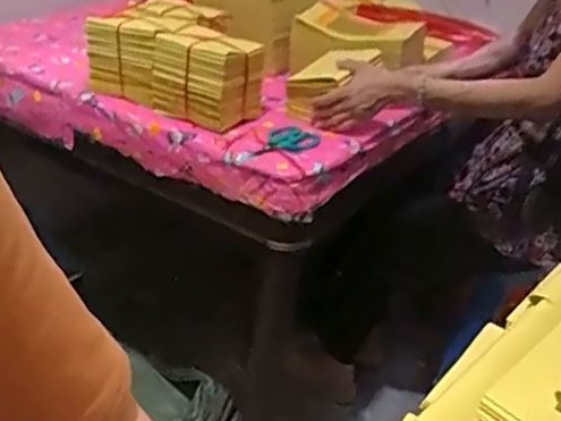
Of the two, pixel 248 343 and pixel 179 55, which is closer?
pixel 179 55

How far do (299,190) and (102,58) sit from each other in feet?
1.639

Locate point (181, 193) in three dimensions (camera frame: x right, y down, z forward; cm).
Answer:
(-18.2, -3.1, 126.9)

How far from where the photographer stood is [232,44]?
1207 mm

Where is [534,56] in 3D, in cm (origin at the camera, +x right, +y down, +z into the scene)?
(46.5, -28.3, 132.3)

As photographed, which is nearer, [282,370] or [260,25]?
[260,25]

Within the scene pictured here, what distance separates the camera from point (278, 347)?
6.373 feet

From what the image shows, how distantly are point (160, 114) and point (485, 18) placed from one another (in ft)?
3.071

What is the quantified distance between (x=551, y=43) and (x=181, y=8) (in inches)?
27.70

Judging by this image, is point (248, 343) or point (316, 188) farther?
point (248, 343)

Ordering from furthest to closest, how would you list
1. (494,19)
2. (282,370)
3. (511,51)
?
(282,370), (494,19), (511,51)

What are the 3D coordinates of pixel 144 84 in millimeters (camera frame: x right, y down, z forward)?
(-254, -235, 1286)

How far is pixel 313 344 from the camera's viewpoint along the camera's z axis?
75.55 inches

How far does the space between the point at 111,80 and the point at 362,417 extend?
1040mm

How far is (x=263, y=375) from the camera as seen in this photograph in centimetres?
194.8

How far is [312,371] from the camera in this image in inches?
73.99

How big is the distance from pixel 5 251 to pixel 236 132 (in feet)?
3.330

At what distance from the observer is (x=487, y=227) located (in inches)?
58.25

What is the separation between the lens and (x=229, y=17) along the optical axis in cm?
140.1

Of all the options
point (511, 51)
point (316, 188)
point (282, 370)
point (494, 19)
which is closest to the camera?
point (316, 188)

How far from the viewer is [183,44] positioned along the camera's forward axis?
3.983ft

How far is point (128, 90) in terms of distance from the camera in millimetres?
1321

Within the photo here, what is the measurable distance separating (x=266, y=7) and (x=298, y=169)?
452 millimetres
